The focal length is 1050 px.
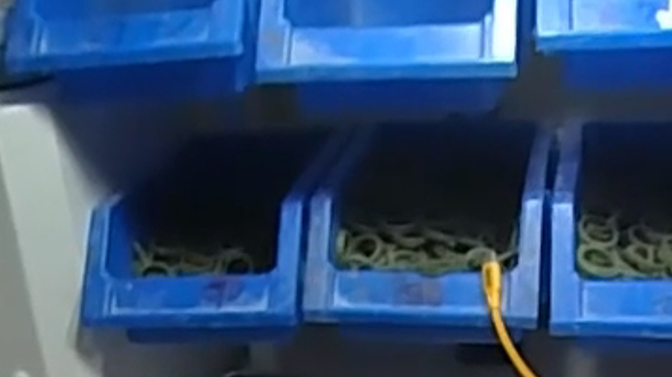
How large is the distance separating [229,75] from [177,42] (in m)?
0.033

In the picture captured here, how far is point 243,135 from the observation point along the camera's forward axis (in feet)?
2.330

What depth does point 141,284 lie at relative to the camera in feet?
1.878

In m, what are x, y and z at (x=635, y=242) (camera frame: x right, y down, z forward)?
(0.154, 0.028, 0.530)

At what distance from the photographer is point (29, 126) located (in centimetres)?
54.6

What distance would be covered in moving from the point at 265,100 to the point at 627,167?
243 mm

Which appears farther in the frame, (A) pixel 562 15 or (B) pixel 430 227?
(B) pixel 430 227

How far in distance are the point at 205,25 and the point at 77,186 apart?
0.133 metres

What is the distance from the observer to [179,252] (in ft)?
2.037

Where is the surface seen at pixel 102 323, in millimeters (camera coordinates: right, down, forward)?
(-125, 73, 573)

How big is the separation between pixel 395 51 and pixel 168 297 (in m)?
0.185

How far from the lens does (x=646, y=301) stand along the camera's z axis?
0.498 meters

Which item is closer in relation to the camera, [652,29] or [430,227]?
[652,29]

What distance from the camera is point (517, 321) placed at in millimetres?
512

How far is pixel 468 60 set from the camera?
47.6 centimetres

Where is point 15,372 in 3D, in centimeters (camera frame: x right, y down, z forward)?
(-17.3, 10.0, 58.1)

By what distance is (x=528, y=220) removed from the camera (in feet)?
1.710

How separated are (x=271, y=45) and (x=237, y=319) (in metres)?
0.143

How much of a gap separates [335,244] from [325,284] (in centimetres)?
2.4

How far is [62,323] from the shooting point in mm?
579
